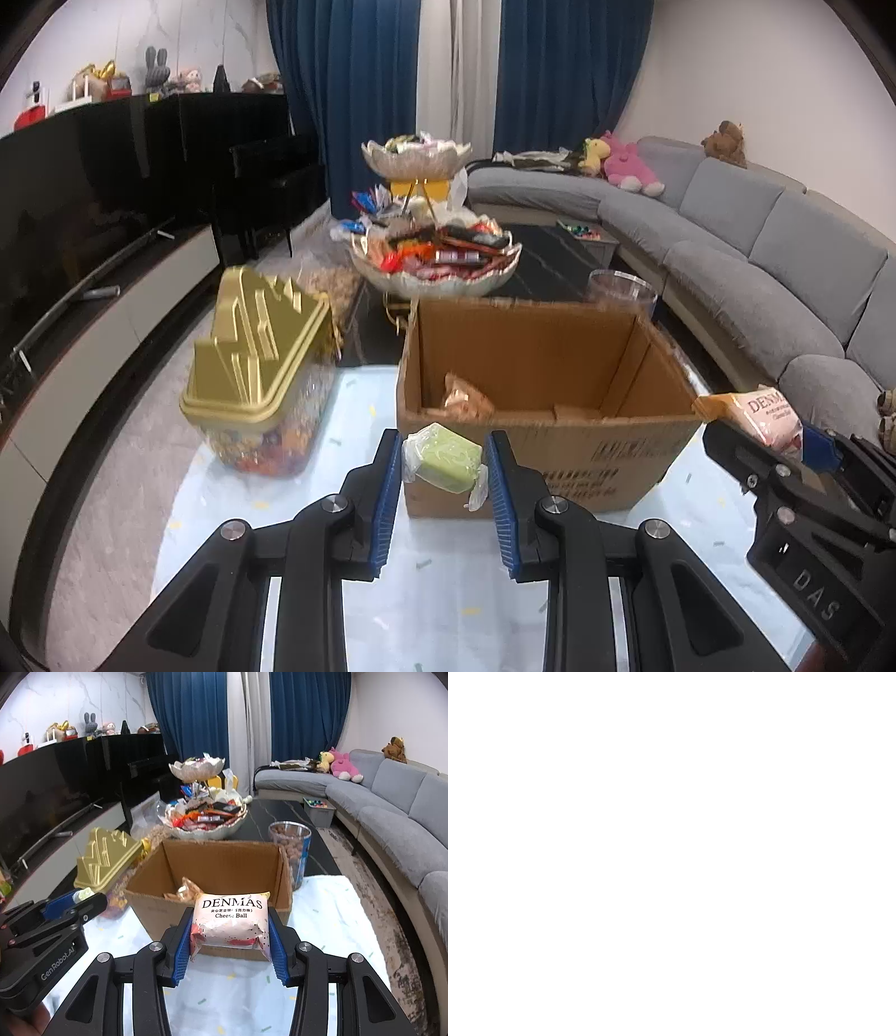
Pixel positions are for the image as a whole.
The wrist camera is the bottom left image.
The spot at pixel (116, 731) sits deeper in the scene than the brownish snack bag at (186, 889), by 113.1cm.
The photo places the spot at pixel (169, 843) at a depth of 35.2cm.
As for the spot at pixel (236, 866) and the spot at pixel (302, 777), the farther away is the spot at pixel (302, 777).
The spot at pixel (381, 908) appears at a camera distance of 72.5cm.
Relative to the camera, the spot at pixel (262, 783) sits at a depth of 177.7cm.
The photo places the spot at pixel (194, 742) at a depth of 225.5cm.
